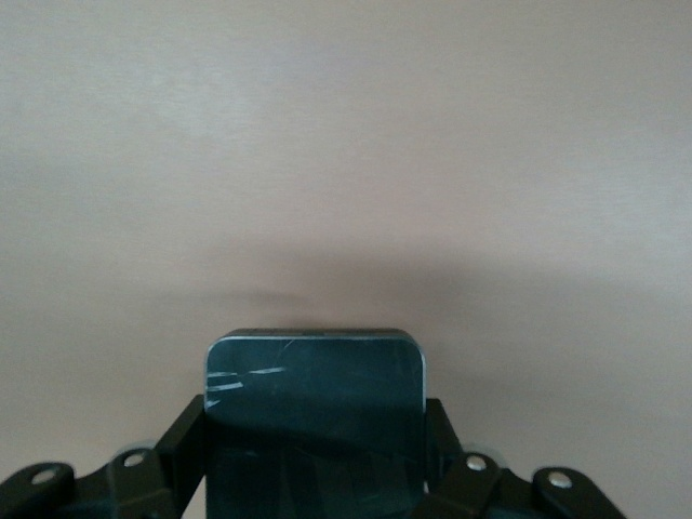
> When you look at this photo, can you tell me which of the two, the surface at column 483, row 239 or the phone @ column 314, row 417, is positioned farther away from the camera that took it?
The surface at column 483, row 239.
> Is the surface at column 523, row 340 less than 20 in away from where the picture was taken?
Yes.
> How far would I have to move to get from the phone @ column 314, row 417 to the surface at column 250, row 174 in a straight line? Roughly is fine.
4 in.
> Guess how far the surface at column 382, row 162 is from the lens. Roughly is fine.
8 in.
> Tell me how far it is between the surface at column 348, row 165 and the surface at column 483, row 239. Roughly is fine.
3 in.
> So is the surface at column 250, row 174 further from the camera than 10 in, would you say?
No.
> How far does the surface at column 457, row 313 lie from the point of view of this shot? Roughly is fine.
8 in.
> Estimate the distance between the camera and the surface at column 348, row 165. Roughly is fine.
8 in.
